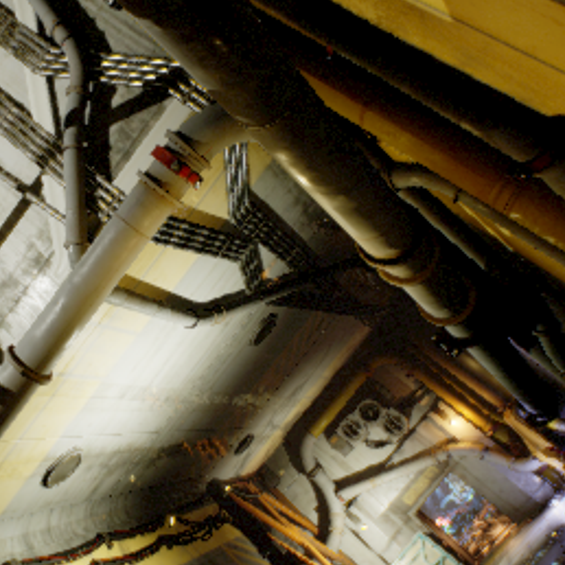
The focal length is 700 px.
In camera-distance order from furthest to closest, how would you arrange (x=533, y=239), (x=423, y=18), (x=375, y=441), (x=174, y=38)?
(x=375, y=441) → (x=533, y=239) → (x=423, y=18) → (x=174, y=38)

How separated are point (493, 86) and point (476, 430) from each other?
20.2 metres

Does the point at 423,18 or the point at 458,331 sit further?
the point at 458,331

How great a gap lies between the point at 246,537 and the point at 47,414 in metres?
10.8

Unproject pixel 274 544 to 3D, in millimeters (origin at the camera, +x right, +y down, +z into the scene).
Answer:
(-343, 7321, 20028)

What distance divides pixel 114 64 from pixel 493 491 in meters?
19.8

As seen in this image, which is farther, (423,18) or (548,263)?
(548,263)

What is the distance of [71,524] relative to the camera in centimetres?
1279

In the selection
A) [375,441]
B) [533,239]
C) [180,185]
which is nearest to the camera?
[533,239]

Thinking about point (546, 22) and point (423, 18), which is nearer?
point (546, 22)

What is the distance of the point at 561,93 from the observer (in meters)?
4.48

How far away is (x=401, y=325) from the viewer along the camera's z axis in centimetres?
2414

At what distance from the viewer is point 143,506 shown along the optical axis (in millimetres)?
15804

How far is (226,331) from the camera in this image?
13.5 meters

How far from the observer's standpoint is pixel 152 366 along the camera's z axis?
1163 cm

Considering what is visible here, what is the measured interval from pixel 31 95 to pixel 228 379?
337 inches

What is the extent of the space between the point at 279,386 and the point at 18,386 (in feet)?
41.6

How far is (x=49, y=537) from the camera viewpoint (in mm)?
11968

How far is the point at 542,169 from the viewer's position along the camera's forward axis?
14.9ft

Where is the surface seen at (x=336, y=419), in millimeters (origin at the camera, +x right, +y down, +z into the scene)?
(1674, 4741, 25199)

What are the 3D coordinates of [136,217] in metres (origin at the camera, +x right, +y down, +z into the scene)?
(-1.61, -0.71, 7.48)

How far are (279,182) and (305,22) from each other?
20.8 ft

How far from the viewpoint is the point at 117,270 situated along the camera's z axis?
7.57m
